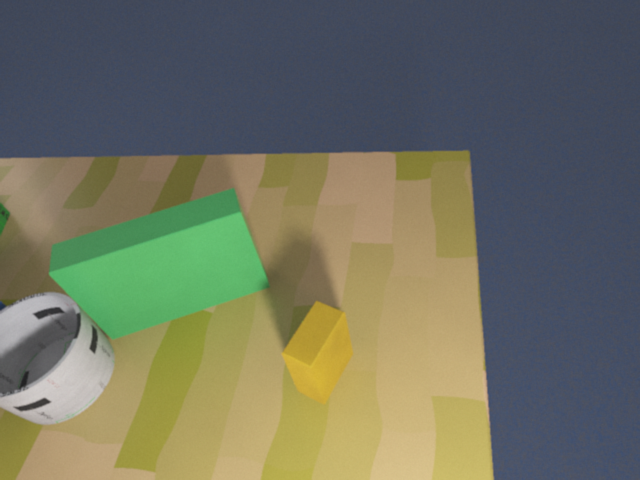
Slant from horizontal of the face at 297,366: 89 degrees
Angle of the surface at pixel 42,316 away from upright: 2 degrees
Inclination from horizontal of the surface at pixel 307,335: 0 degrees
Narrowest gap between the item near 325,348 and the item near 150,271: 3 in
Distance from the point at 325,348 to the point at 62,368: 8 in
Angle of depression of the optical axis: 49 degrees
